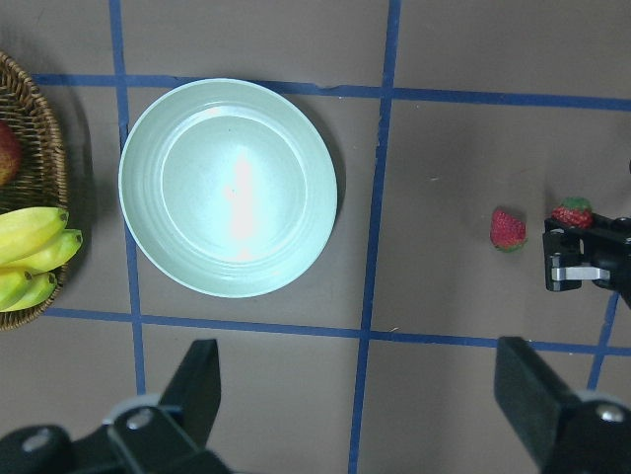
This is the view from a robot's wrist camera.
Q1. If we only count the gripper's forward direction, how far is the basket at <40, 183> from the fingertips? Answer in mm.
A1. 280 millimetres

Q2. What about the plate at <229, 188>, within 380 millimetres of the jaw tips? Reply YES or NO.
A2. YES

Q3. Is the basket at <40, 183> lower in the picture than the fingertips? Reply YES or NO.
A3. NO

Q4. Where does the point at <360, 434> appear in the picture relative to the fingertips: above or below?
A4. below

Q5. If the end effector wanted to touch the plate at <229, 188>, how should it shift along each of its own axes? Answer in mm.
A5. 105 millimetres left, then 26 millimetres up, then 278 millimetres forward

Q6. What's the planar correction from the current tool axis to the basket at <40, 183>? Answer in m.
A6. 0.284 metres left, then 0.030 metres up

